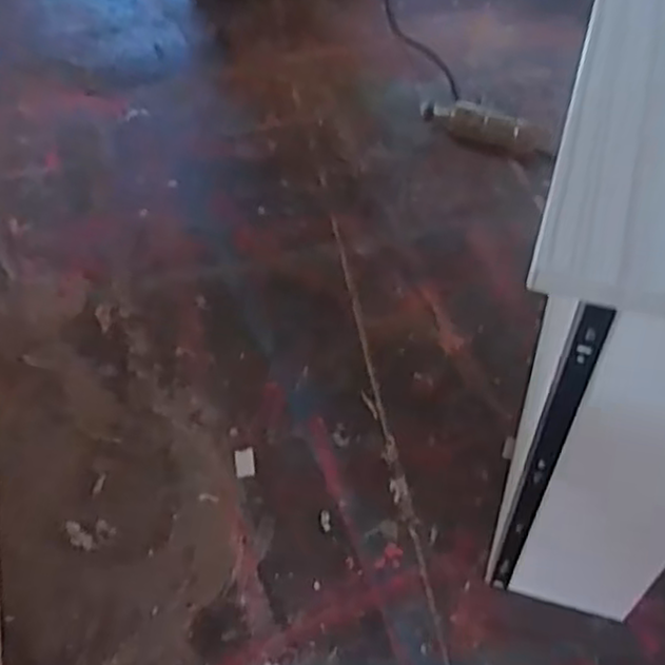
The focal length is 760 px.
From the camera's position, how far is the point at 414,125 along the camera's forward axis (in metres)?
1.292

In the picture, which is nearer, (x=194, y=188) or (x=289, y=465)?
(x=289, y=465)

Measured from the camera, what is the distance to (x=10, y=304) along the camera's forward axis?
3.550ft

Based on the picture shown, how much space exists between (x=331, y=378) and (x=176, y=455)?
0.210 metres

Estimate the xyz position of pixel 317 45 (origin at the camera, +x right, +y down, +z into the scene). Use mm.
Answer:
(-26, -561, 1510)

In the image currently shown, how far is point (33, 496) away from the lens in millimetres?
881

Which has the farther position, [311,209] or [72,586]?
[311,209]

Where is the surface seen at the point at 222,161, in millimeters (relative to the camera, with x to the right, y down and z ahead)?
(-180, -284, 1292)

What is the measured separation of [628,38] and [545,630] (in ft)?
1.842

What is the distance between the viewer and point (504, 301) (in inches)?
41.42

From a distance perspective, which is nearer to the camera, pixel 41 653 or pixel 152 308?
pixel 41 653

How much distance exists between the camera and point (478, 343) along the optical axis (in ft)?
3.293

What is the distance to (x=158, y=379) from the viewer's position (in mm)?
986

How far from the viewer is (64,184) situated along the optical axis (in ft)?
4.234

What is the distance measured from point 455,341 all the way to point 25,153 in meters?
0.820

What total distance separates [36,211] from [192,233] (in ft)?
0.832

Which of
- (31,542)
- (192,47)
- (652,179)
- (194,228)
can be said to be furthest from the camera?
(192,47)

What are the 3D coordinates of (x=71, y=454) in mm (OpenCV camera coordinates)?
(-305, 145, 916)

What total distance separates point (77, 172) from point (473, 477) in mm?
861

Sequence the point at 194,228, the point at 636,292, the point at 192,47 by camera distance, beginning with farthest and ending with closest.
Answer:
the point at 192,47 > the point at 194,228 > the point at 636,292

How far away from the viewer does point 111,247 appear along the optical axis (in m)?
1.167

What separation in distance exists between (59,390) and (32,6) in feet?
3.485

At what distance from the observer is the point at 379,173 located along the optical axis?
126.3cm
